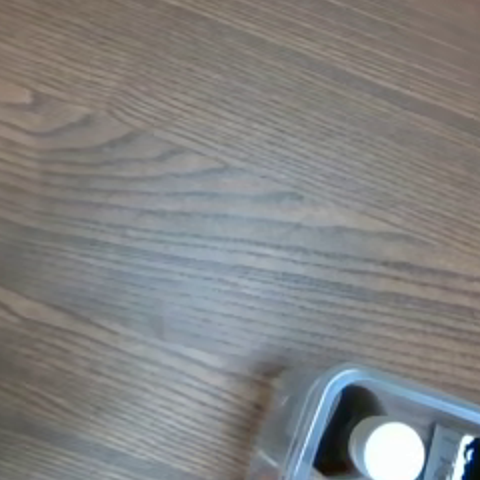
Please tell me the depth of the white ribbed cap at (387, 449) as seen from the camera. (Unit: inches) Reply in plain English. Looking through the camera, the white ribbed cap at (387, 449) is about 12 inches away.
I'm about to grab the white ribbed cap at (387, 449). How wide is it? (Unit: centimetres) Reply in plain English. Width-wise, the white ribbed cap at (387, 449) comes in at 3 centimetres.
